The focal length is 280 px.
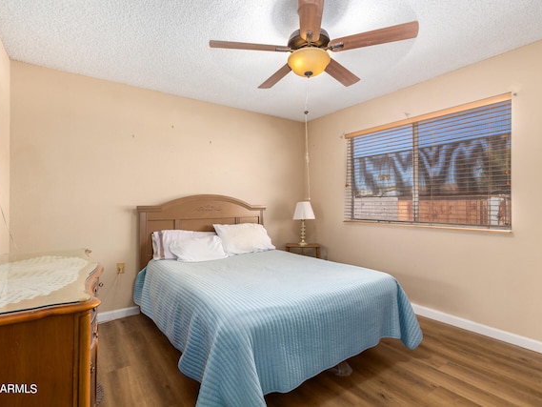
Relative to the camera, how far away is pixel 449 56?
7.94 feet

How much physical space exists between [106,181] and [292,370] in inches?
99.5

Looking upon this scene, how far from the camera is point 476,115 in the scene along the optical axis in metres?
2.56

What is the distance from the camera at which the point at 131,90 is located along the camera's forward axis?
304 cm

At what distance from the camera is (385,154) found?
130 inches

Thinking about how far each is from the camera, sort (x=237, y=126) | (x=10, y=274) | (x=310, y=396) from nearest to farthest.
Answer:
1. (x=10, y=274)
2. (x=310, y=396)
3. (x=237, y=126)

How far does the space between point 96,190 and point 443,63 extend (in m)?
3.55

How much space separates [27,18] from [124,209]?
1.70 metres

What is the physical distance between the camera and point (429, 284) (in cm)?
287

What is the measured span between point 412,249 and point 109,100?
3.57 meters

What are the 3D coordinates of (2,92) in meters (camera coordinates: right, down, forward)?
(-2.15, -0.88, 2.27)

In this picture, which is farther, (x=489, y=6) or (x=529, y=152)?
(x=529, y=152)

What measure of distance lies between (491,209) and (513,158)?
46cm

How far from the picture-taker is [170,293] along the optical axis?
7.06ft

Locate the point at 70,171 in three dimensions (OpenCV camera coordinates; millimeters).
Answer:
(-1933, -313, 2730)

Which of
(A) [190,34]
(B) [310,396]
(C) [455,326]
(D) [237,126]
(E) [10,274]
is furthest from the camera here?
(D) [237,126]

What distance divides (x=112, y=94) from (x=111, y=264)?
1.76m

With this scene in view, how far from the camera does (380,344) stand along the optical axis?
7.78ft

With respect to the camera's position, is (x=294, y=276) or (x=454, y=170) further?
(x=454, y=170)

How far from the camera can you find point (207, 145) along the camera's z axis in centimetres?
351

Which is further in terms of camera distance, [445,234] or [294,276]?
[445,234]

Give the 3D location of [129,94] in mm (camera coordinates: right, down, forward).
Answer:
(-1520, -1164, 3016)

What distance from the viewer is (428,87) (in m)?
2.88
